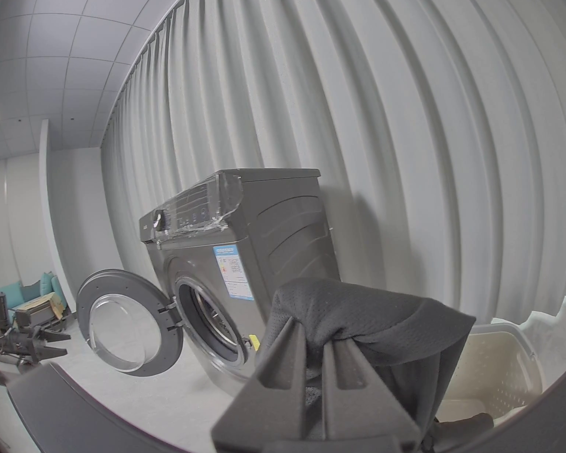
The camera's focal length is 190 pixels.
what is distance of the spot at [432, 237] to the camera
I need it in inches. Close to 23.6 inches.
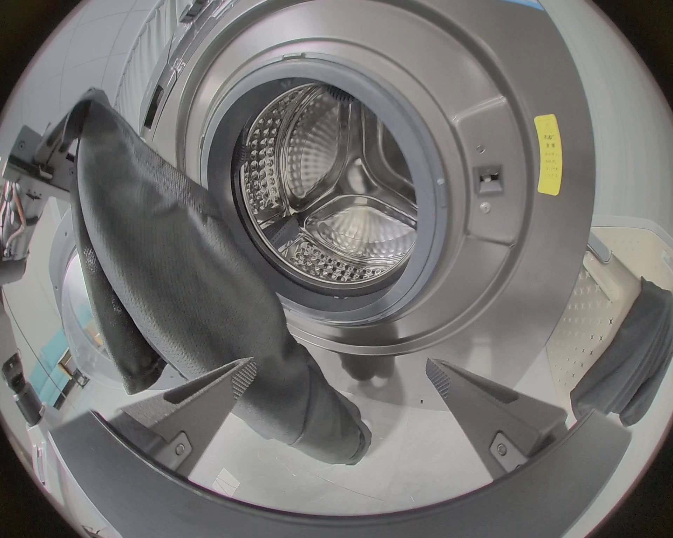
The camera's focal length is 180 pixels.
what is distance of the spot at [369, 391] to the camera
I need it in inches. Close to 14.4 inches.
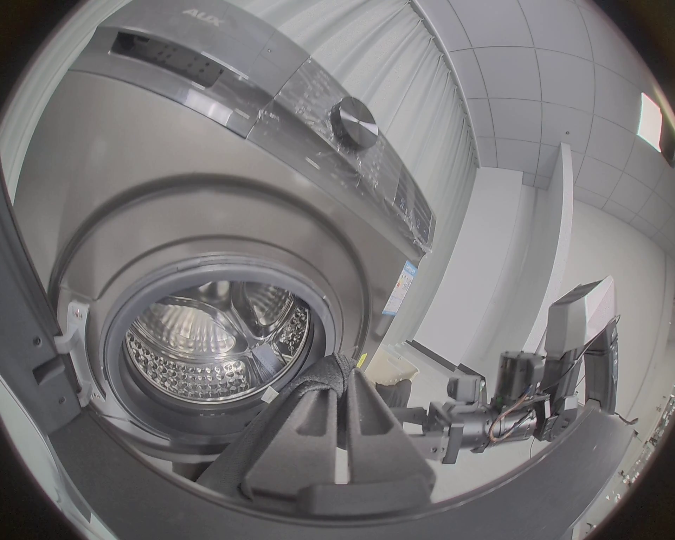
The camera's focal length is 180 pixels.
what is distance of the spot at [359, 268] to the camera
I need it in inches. Close to 10.3 inches.
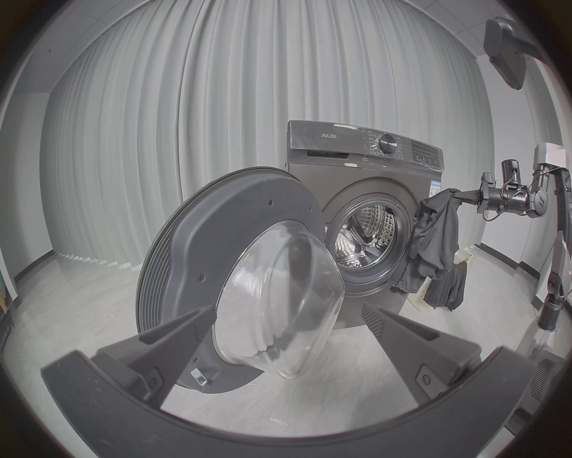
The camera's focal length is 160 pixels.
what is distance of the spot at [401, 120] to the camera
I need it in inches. Close to 32.0 inches.
